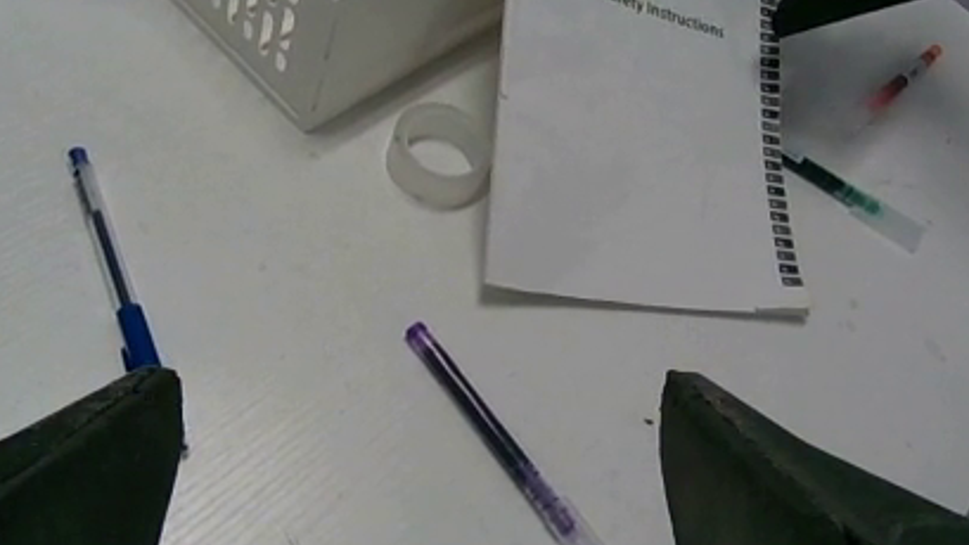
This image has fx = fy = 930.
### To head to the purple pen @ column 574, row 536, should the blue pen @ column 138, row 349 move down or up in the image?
down

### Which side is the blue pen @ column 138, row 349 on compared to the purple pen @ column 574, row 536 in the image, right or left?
left

